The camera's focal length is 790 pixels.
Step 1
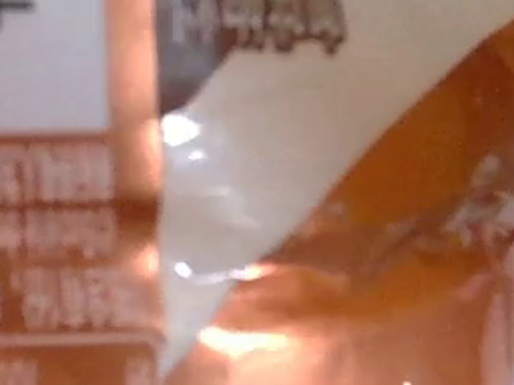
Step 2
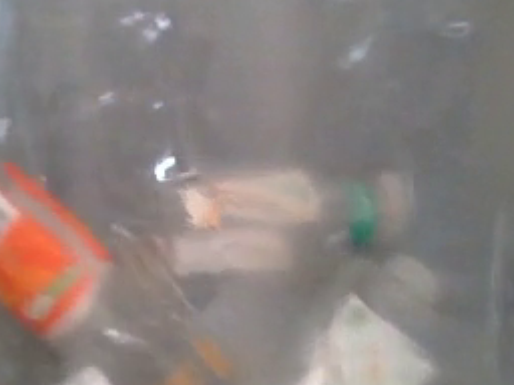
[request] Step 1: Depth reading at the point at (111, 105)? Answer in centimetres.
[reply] Relative to the camera, the point at (111, 105) sits at a depth of 4.9 centimeters.
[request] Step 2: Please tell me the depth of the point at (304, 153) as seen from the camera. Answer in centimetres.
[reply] The point at (304, 153) sits 53.2 centimeters from the camera.
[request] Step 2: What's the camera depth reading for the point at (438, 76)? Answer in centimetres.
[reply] Seen from the camera, the point at (438, 76) lies at a depth of 60.7 centimeters.
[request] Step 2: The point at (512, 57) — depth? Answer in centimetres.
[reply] The point at (512, 57) appears at a camera distance of 64.2 centimeters.
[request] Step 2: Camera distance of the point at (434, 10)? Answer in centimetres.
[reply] The picture puts the point at (434, 10) at a depth of 64.9 centimeters.
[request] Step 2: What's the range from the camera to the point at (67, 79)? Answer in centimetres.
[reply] The estimated depth of the point at (67, 79) from the camera is 51.1 centimeters.
